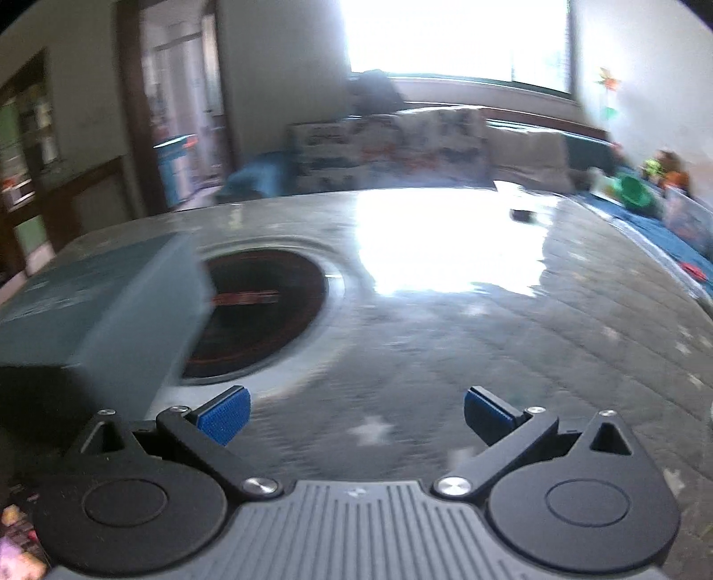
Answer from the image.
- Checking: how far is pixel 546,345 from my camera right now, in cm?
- 23.5 cm, roughly.
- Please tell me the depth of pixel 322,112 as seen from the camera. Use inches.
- The camera is 72.0 in from pixel 322,112.
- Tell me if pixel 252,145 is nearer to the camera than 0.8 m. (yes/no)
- No
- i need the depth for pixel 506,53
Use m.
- The camera is 2.172 m from pixel 506,53.
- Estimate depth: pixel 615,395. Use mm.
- The camera is 183 mm from pixel 615,395.
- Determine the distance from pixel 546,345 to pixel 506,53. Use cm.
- approx 327.6 cm
